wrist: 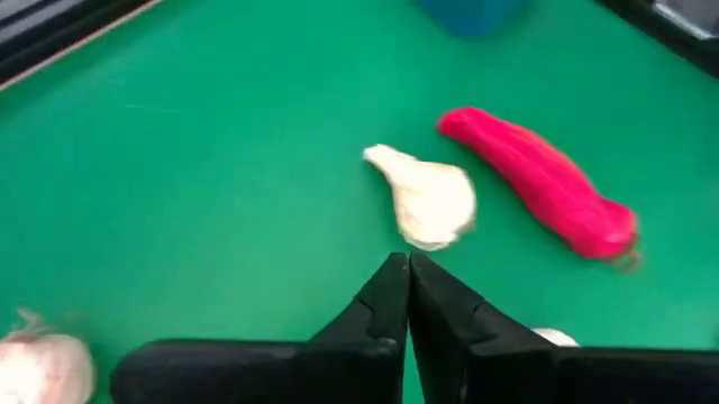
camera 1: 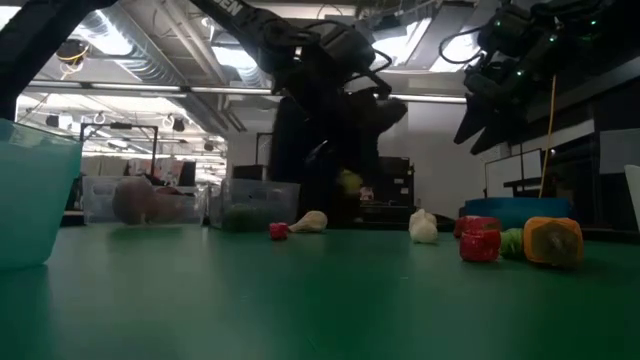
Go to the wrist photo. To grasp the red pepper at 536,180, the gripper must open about 3 cm.
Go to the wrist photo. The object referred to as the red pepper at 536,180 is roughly 15 cm long.
